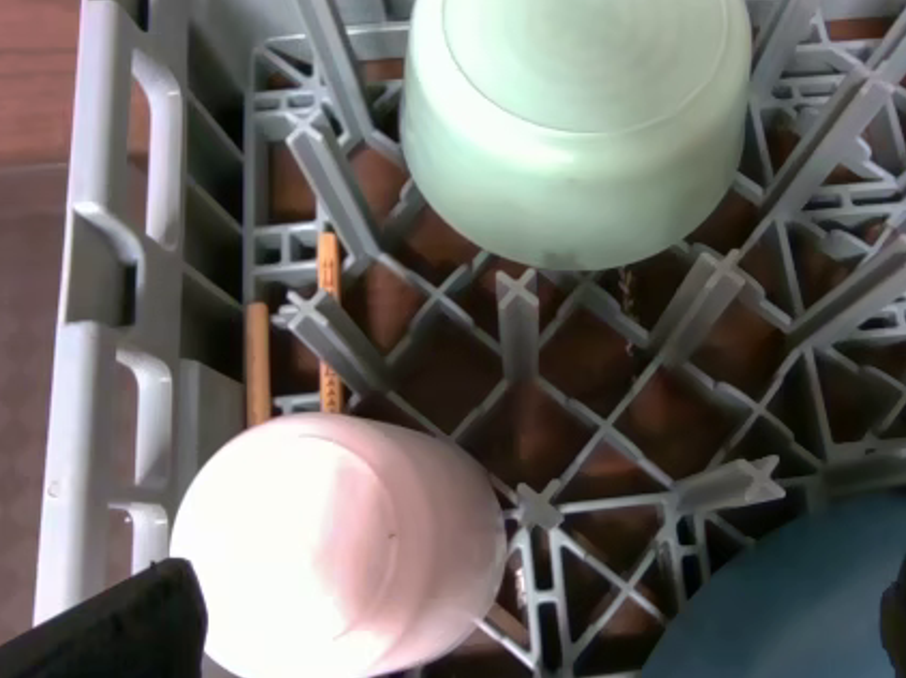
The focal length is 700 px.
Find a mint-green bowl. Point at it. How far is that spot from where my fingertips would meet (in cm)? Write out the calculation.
Where the fingertips would meet: pixel (531, 617), depth ≈ 9.5 cm
Mint-green bowl: pixel (572, 108), depth ≈ 18.8 cm
Ahead = object depth − fingertip depth = 18.8 − 9.5 = 9.3 cm
Right of the fingertips ≈ 1.1 cm
Down from the fingertips ≈ -10.3 cm
Straight-line distance = √(ahead² + right² + down²) = √(9.3² + 1.1² + (-10.3)²) = 13.9 cm
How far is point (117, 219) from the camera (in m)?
0.182
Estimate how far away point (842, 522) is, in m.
0.181
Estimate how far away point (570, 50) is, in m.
0.192
